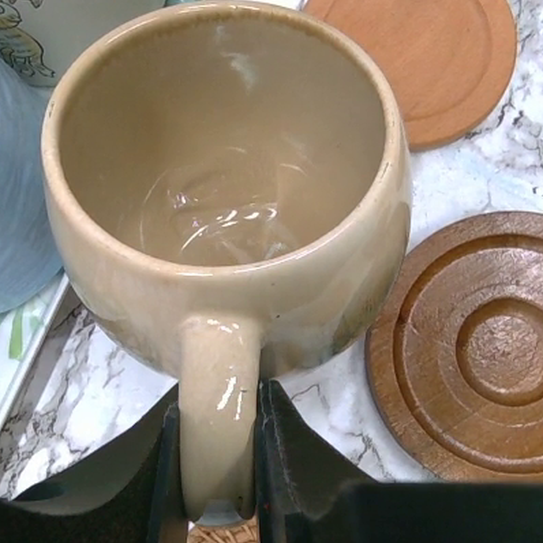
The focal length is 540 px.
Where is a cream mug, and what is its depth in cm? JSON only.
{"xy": [227, 168], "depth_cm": 17.5}
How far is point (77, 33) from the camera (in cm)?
19.9
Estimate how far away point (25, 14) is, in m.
0.18
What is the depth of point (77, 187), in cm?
13.9
